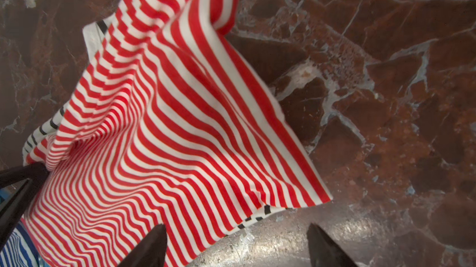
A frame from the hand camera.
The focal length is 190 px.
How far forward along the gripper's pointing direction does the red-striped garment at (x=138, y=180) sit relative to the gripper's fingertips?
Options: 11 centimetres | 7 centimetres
7 centimetres
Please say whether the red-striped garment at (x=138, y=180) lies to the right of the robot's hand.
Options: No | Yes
No
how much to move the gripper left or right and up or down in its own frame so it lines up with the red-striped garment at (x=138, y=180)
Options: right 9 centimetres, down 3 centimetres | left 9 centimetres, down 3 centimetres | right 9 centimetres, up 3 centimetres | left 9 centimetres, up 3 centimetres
left 9 centimetres, down 3 centimetres
